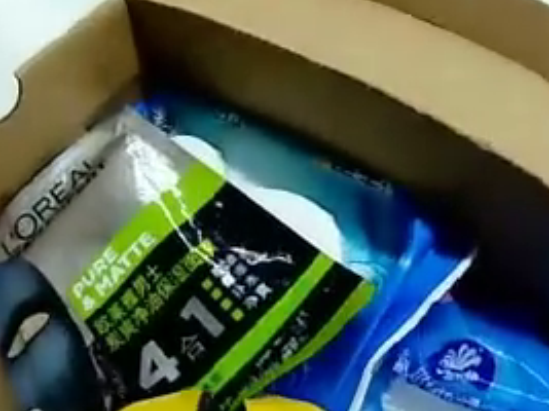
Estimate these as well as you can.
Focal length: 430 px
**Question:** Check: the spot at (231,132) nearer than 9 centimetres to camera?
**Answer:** Nope

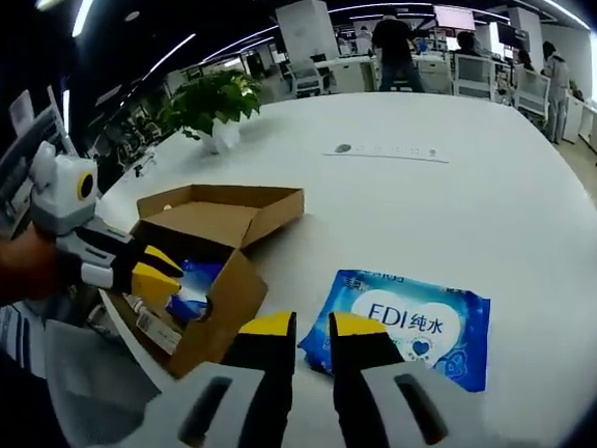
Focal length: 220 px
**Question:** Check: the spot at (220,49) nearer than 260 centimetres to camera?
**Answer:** Nope

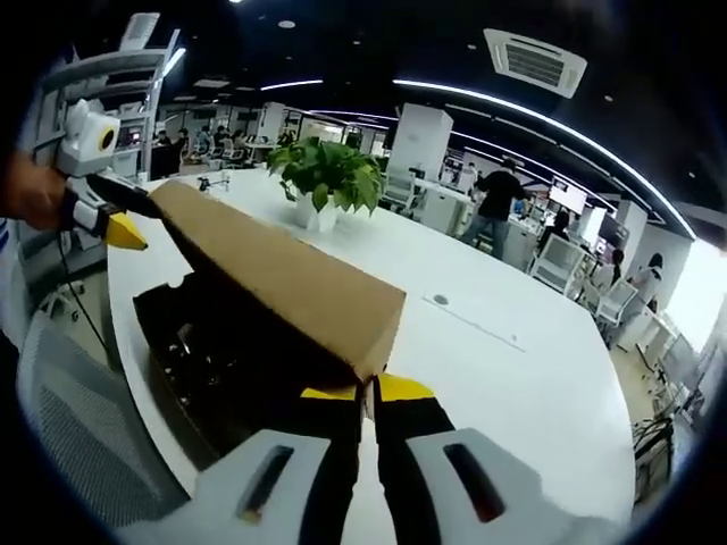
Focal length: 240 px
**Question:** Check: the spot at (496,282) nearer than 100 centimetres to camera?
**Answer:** Yep

